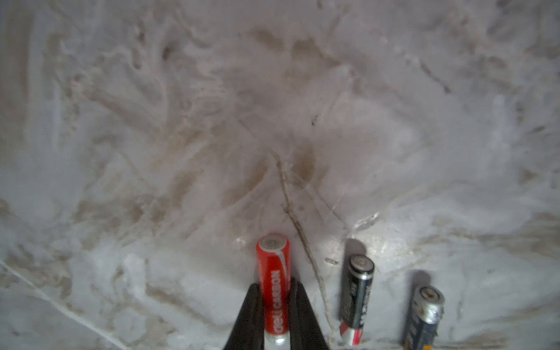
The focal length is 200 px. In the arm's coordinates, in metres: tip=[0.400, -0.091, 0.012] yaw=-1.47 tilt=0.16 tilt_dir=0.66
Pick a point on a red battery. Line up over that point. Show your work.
Red battery: pixel (273, 246)
Going straight down, the gripper lands at: (276, 293)
Offset right in the image ≈ -0.001 m
Offset up in the image ≈ 0.030 m
Image right, in the arm's axes = (cos(yaw), sin(yaw)) = (cos(-1.47), sin(-1.47)) = (0.101, -0.995)
Image up, in the arm's axes = (-sin(yaw), cos(yaw)) = (0.995, 0.101)
Move = offset right × image right + offset up × image up = -0.001 × (0.101, -0.995) + 0.030 × (0.995, 0.101) = (0.030, 0.004) m
New position = tip + move = (0.400, -0.091) + (0.030, 0.004) = (0.430, -0.087) m
Length of the move = √(0.030² + 0.004²) = 0.030 m
Lined up before the move (within 0.02 m)? 0.030 ≥ 0.02, so no
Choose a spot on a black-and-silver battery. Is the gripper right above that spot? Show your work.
Black-and-silver battery: pixel (428, 299)
Going straight down, the gripper lands at: (276, 293)
Offset right in the image ≈ 0.065 m
Offset up in the image ≈ 0.007 m, ignoring height (the point only appears below the landing spot because of the viewpoint)
Image right, in the arm's axes = (cos(yaw), sin(yaw)) = (cos(-1.47), sin(-1.47)) = (0.101, -0.995)
Image up, in the arm's axes = (-sin(yaw), cos(yaw)) = (0.995, 0.101)
Move = offset right × image right + offset up × image up = 0.065 × (0.101, -0.995) + 0.007 × (0.995, 0.101) = (0.014, -0.064) m
New position = tip + move = (0.400, -0.091) + (0.014, -0.064) = (0.414, -0.155) m
Length of the move = √(0.014² + (-0.064)²) = 0.066 m
Lined up (within 0.02 m)? 0.066 ≥ 0.02, so no
